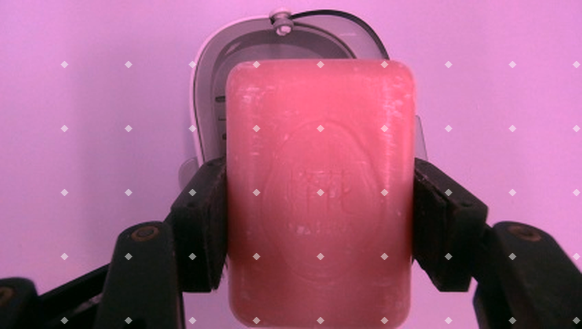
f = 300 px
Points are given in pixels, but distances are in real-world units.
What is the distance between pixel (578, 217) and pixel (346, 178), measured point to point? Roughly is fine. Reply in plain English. Around 22 cm.
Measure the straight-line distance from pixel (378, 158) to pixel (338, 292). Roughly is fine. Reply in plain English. About 4 cm.
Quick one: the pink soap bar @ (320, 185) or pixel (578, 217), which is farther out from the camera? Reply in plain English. Farther: pixel (578, 217)
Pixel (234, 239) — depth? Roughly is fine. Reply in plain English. It's 8 cm away.
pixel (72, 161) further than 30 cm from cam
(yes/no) no
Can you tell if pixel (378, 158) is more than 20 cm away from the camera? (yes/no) no
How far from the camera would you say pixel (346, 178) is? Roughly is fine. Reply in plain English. 8 cm, roughly.
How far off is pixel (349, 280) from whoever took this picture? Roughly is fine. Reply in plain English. It's roughly 8 cm from the lens.
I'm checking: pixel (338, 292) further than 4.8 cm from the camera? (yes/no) yes
